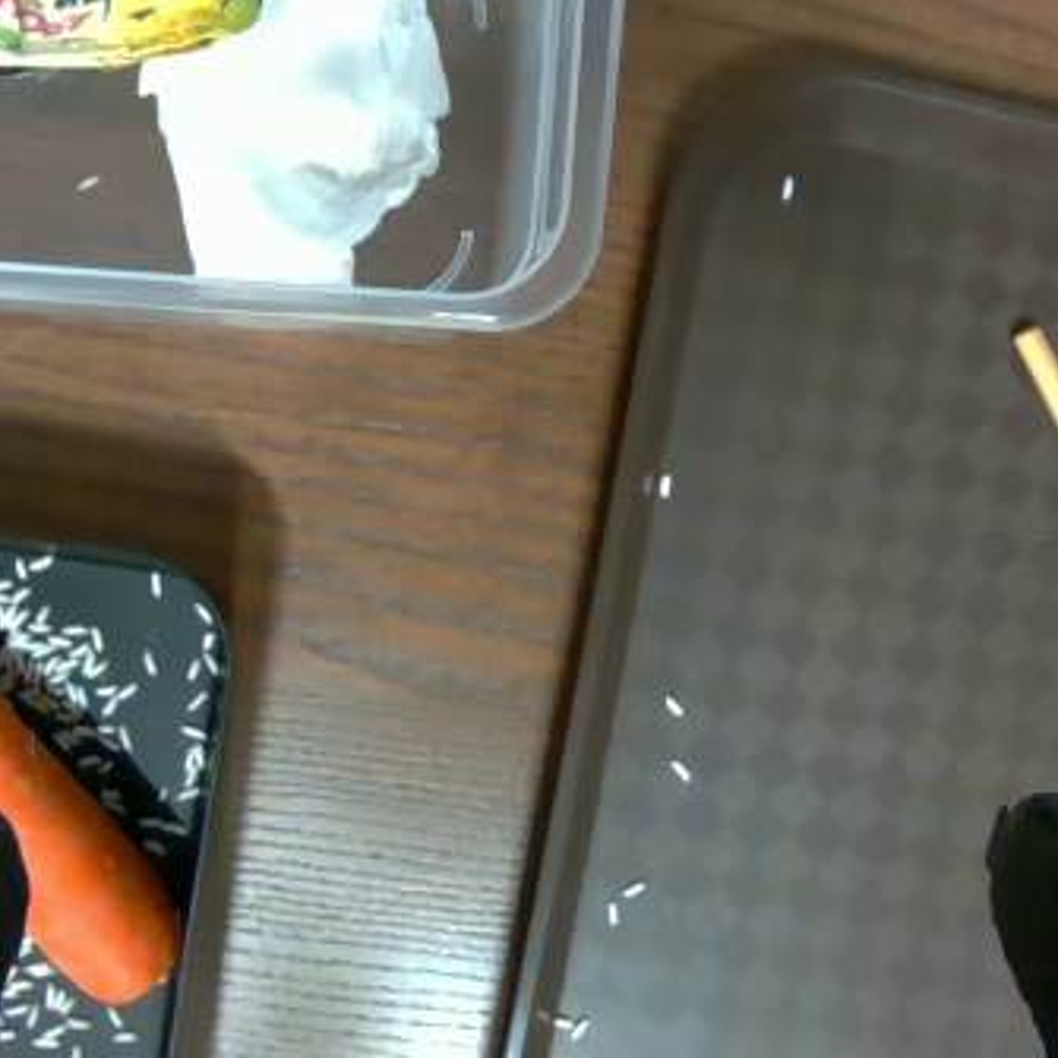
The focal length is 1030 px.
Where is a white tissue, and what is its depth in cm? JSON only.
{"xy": [301, 105], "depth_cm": 24.7}
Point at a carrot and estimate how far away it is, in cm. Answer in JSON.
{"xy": [99, 920], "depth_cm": 24.6}
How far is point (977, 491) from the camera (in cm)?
28.8
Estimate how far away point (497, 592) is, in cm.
28.0
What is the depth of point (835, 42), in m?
0.28
